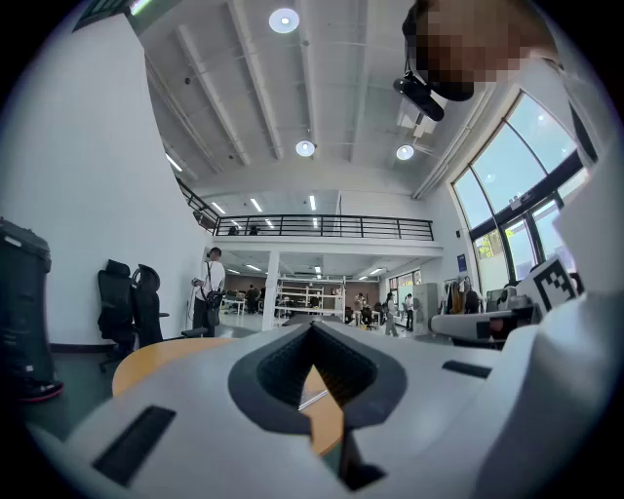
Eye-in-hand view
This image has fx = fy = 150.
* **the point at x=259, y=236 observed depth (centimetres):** 448
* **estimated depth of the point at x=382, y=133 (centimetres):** 386
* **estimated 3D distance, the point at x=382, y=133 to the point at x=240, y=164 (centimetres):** 553
